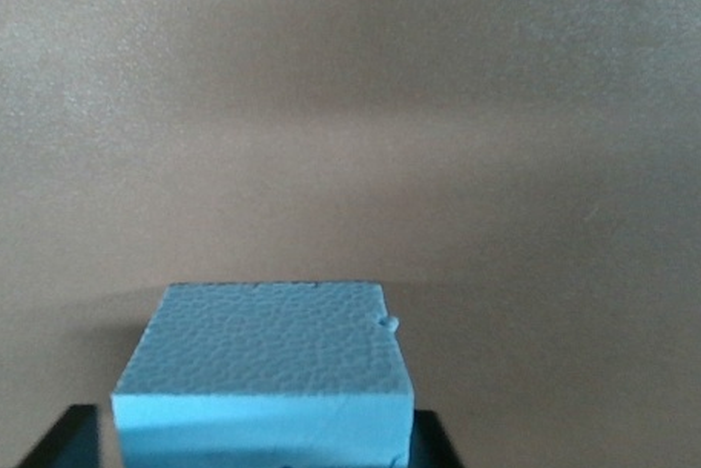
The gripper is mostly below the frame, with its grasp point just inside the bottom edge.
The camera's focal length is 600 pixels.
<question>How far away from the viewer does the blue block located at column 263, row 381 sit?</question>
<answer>117 mm.</answer>
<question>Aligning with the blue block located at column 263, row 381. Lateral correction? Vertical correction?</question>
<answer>Right by 5 mm, up by 36 mm.</answer>
